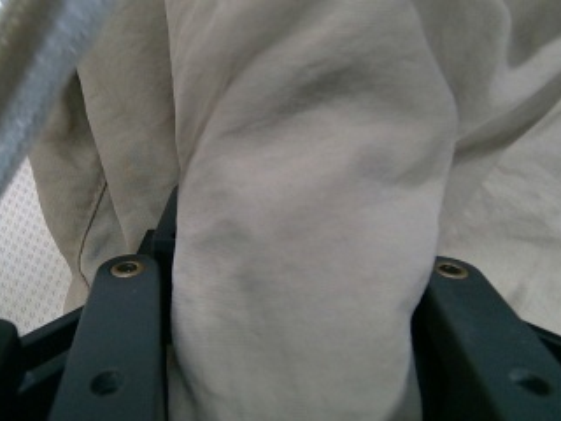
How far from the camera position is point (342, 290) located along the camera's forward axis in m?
0.065

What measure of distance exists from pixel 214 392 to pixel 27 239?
0.138 m

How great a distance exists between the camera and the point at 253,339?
6.6cm

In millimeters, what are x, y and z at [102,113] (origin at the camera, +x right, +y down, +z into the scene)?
(-64, -35, 131)

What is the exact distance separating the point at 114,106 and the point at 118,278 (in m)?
0.082

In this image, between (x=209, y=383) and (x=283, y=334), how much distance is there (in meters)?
0.016

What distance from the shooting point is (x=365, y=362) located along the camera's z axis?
6.4cm

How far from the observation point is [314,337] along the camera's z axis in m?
0.064

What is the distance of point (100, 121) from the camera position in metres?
0.131

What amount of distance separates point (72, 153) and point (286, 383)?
12.4 centimetres

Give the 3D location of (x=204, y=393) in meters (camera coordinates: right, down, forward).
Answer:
(-0.013, 0.032, 0.065)

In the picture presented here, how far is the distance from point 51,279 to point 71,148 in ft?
0.190

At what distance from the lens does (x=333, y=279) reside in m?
0.065

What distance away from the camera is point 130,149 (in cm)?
13.1

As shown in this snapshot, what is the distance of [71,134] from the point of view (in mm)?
140

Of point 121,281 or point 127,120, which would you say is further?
point 127,120

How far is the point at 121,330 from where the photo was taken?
0.193ft

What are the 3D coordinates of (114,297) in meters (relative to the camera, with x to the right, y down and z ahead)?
(-0.030, 0.016, 0.066)
